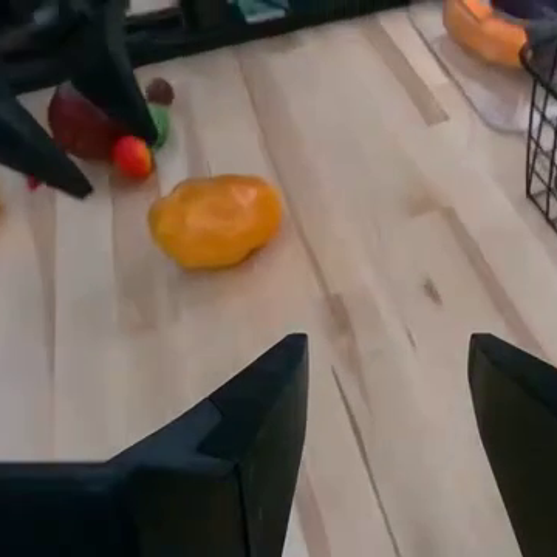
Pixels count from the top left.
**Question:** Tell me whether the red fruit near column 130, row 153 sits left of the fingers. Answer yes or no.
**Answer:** yes

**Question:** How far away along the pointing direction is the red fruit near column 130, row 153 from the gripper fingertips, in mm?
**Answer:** The red fruit near column 130, row 153: 327mm.

